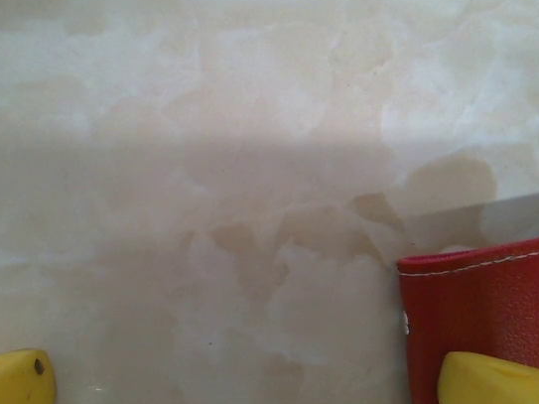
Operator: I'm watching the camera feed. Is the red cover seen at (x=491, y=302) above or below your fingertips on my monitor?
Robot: In the picture, the red cover seen at (x=491, y=302) is above the fingertips.
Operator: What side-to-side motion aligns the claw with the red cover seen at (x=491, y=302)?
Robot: 5.8 centimeters to the right.
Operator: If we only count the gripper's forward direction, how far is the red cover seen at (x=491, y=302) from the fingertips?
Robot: 0.5 centimeters more.
